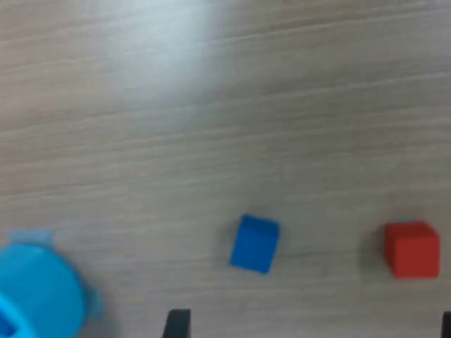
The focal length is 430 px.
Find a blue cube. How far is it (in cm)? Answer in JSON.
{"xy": [257, 237], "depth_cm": 26.1}
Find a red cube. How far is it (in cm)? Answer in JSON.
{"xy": [412, 242], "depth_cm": 25.1}
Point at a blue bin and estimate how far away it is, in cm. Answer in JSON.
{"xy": [43, 295], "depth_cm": 26.1}
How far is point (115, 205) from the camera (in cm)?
29.6
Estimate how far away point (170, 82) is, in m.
0.275
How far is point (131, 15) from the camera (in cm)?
27.0
